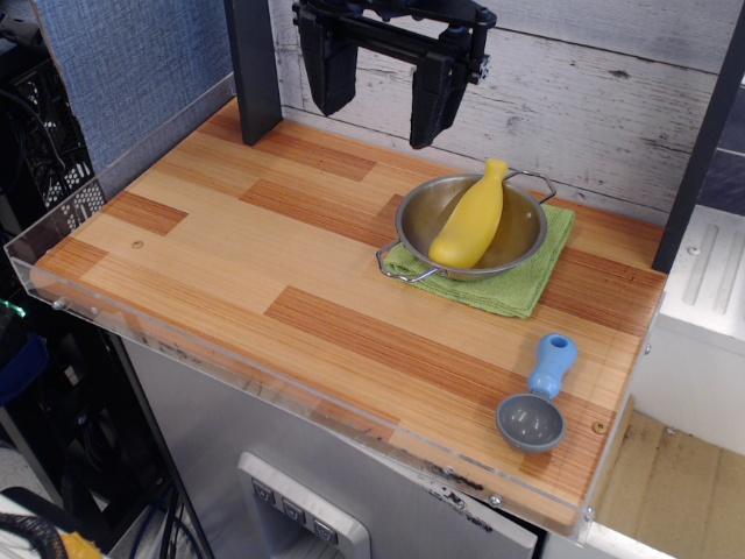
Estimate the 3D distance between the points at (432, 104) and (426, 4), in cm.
4.1
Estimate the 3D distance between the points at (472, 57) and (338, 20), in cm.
6.8
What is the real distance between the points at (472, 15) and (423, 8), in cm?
2.0
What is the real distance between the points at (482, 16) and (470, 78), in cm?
2.6
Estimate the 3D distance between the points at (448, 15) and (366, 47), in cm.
5.0
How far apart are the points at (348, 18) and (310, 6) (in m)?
0.018
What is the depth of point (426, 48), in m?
0.305
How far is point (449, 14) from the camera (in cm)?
28.8
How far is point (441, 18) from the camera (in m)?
0.288
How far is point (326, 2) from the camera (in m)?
0.322
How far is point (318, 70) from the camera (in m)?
0.337
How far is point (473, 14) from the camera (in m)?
0.288
